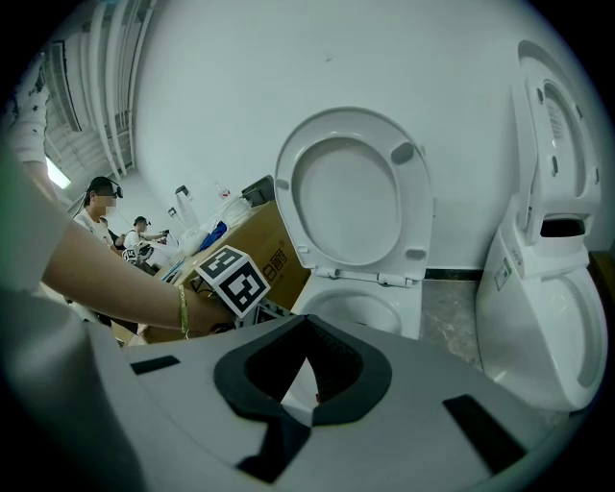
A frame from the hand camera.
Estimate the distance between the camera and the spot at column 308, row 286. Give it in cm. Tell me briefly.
Close to 48.6 centimeters.
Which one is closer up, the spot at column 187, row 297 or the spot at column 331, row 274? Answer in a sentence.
The nearer one is the spot at column 187, row 297.
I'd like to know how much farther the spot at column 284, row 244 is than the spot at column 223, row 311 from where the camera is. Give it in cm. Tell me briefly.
By about 48.1 centimeters.
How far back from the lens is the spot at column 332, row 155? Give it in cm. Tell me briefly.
Looks like 25.6 centimeters.
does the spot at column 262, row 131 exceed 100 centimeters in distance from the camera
nope
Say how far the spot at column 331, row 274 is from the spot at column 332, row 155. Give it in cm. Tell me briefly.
Close to 32.9 centimeters.
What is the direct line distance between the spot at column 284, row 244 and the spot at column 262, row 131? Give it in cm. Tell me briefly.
Just about 53.3 centimeters.
